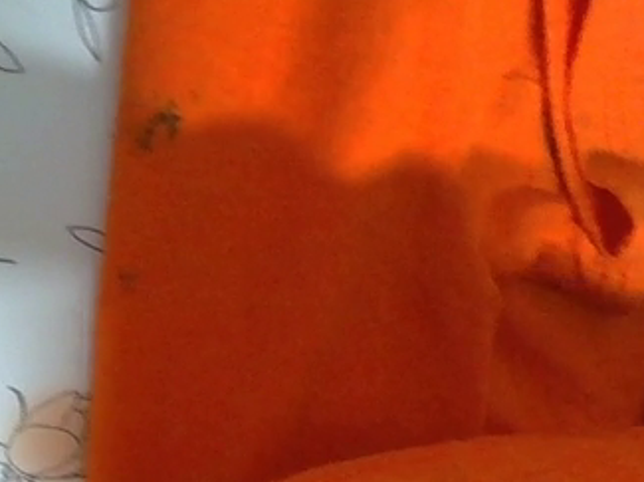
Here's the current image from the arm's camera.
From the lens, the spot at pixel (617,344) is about 210 millimeters away.
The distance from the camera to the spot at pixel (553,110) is 185 millimeters.
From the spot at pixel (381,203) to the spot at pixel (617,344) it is 88 millimeters.
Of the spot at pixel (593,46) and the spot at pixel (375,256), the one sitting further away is the spot at pixel (593,46).
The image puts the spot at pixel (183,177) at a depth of 143 millimeters.
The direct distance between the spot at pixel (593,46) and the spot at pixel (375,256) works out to 75 millimeters.
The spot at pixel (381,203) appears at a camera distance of 164 millimeters.
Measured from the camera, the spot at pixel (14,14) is 128 millimeters away.
